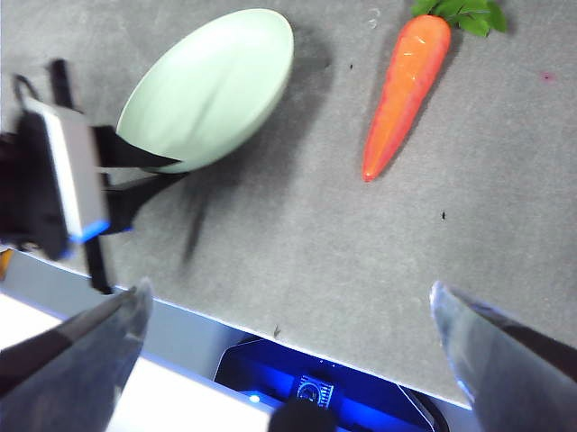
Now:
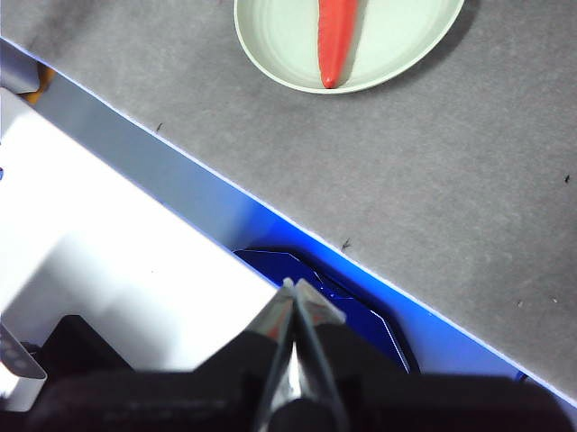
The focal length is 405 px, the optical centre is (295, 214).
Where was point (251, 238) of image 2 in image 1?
hidden
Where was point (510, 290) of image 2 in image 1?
[428, 332]
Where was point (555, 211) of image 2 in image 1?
[443, 247]
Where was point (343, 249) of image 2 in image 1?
[276, 336]
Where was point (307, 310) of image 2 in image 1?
on the gripper
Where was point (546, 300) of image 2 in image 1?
hidden
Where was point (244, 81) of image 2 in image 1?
[156, 205]
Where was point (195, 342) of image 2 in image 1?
out of view
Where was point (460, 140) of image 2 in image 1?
[347, 207]
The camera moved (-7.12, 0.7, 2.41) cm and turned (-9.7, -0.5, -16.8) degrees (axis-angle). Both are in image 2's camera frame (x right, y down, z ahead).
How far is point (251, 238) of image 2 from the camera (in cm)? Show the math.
Same point in image 1: hidden, so can't triangulate
Depth: about 114.6 cm
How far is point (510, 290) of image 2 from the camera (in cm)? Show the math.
Same point in image 1: (428, 332)
Lens distortion: small
Without the rotation = (428, 332) rotated by (9.7, 0.5, 16.8) degrees = (398, 294)
Shift in x = 398 - 510 = -112 px
Pixels from centre = 398 - 295 = 103 px
Depth = (focal length * move right - pixels from centre * move ahead) / shift = (405 * (-7.12) - 103 * 2.41) / (-112) = (-2883.6 - 248.23) / (-112) = -3131.83 / (-112) = 28.0 cm
